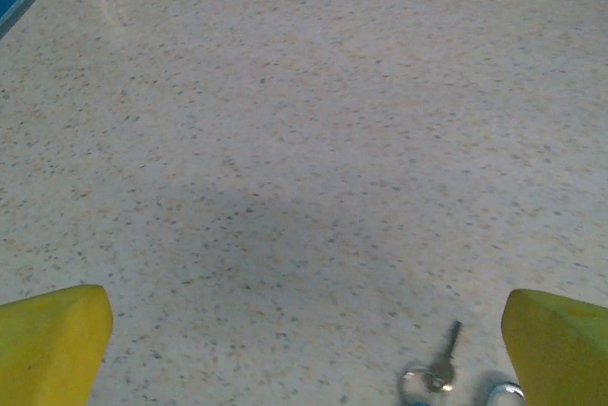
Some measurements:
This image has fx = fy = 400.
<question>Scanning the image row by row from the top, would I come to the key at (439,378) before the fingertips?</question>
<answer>No.</answer>
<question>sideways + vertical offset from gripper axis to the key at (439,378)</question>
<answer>Right by 6.7 cm and down by 10.9 cm.</answer>
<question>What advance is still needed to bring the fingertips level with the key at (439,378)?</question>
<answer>About 5.8 cm.</answer>
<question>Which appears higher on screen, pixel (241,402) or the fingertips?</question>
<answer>The fingertips.</answer>
